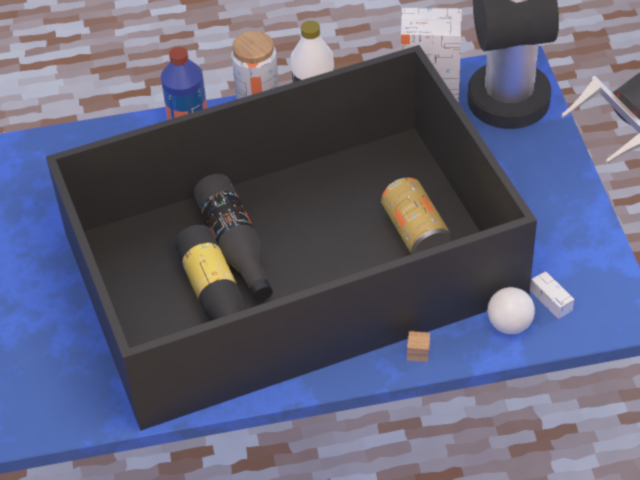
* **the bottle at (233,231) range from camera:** 2.21 m
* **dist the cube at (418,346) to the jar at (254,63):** 0.56 m
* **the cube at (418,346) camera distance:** 2.10 m
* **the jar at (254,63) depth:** 2.37 m
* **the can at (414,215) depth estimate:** 2.21 m
